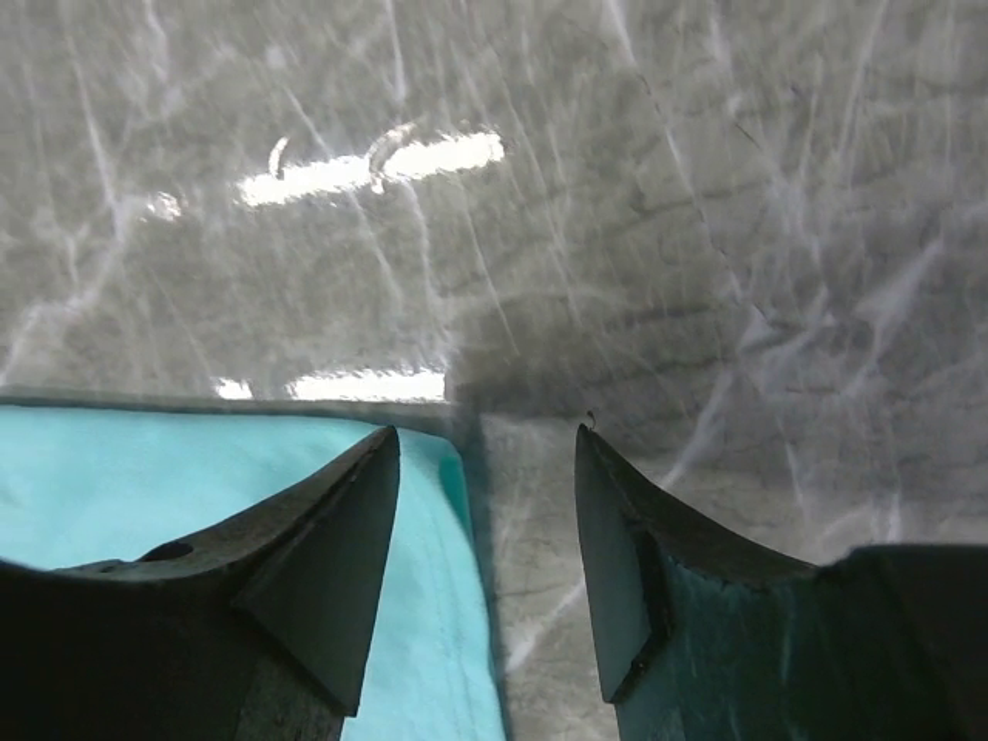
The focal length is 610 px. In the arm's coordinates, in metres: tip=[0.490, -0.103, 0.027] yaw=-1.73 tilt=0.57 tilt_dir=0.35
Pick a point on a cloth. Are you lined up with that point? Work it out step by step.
Cloth: pixel (101, 485)
Where the gripper would land: (500, 420)
Gap right in the picture: about -0.155 m
Gap up in the picture: about -0.049 m
Picture right, in the arm's axes = (cos(yaw), sin(yaw)) = (cos(-1.73), sin(-1.73)) = (-0.159, -0.987)
Picture up, in the arm's axes = (-sin(yaw), cos(yaw)) = (0.987, -0.159)
Move = gap right * picture right + gap up * picture up = -0.155 * (-0.159, -0.987) + (-0.049) * (0.987, -0.159) = (-0.024, 0.161) m
Target = tip + move = (0.490, -0.103) + (-0.024, 0.161) = (0.466, 0.058) m
Distance to move = sqrt((-0.024)^2 + 0.161^2) = 0.163 m
Lined up (within 0.02 m)? 0.163 >= 0.02, so no
